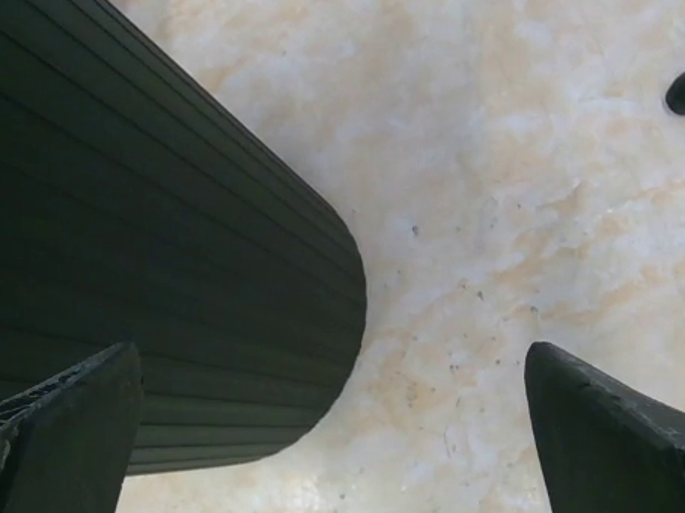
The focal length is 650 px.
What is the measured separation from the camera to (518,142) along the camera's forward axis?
364 millimetres

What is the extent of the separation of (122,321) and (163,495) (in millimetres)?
245

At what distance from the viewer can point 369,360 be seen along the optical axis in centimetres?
36.9

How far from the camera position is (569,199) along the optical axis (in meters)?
0.341

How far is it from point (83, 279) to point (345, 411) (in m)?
0.209

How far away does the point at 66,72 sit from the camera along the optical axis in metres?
0.183

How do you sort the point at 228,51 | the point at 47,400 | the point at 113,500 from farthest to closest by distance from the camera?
the point at 228,51 > the point at 113,500 > the point at 47,400

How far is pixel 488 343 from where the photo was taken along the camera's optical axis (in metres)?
0.340

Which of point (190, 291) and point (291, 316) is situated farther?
point (291, 316)

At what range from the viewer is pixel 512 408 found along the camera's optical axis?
0.325 m

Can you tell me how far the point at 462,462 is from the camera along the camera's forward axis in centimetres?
32.9

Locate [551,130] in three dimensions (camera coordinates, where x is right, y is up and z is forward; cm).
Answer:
(11.5, 6.9, 35.7)

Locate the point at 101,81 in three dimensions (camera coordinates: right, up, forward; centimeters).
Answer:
(-7.3, 5.3, 19.8)

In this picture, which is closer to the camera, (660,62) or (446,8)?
(660,62)

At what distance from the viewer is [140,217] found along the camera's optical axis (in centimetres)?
21.0

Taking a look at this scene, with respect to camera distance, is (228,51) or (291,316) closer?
(291,316)

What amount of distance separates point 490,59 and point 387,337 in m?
0.176

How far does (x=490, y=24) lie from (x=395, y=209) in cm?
12.7

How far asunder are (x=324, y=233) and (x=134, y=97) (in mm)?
150

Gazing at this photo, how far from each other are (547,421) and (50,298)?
13.5cm

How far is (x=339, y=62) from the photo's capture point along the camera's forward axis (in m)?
0.443

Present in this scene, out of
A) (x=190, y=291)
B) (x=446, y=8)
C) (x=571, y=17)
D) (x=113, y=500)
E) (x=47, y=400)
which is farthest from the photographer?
(x=446, y=8)

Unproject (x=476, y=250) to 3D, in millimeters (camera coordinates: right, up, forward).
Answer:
(74, 3, 358)
